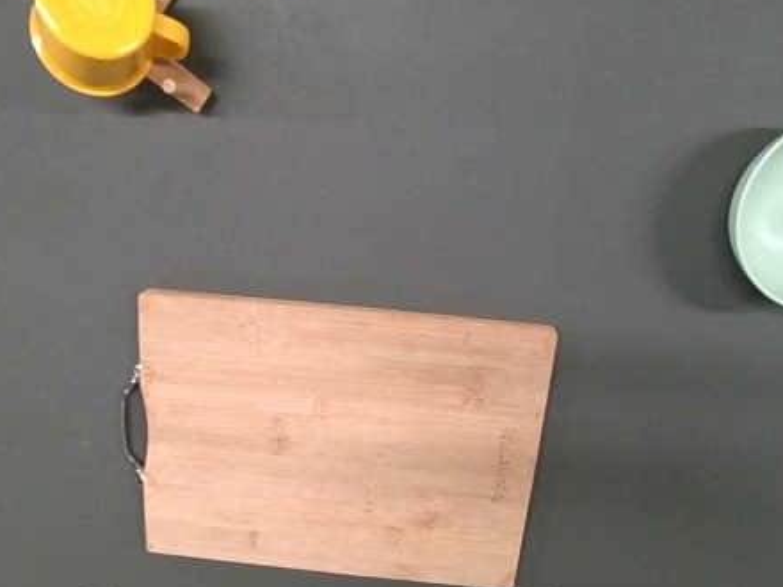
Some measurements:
Confirm or deny: the wooden cutting board is wider than 20 centimetres.
Yes
distance from the yellow cup seen at (100,32) to the wooden cutting board seen at (330,440) in centimeters? Digits only.
33.1
Give me the range from the camera to the yellow cup. Measure in centimeters. Digits only.
40.0
